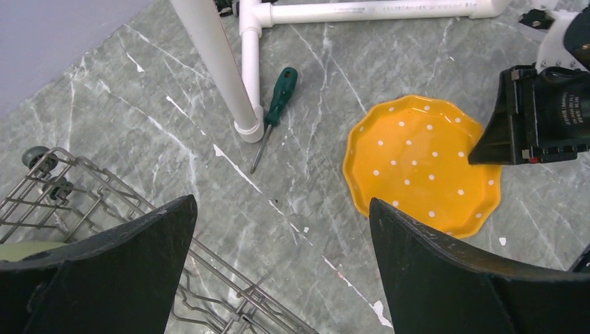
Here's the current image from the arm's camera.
Input: From where this photo was taken, how far away is the point at [405, 22] (meters)? Leave out the unit.
Output: 0.462
Input: quick check: the point at [176, 44] or the point at [359, 136] closer to cam?
Output: point at [359, 136]
Input: How far is the point at [568, 74] from where the picture was taken (meters)? Leave out the unit.
Output: 0.276
Input: So how far away from us is the point at [310, 120] in this picture (meters)? Leave out the unit.
Output: 0.427
Input: Give me the range from the camera to the point at [525, 181]. [meters] Leave out the unit.
Output: 0.386
Input: What's the z-distance of the point at [371, 295] from the camera (meters)? Leave out the unit.
Output: 0.361
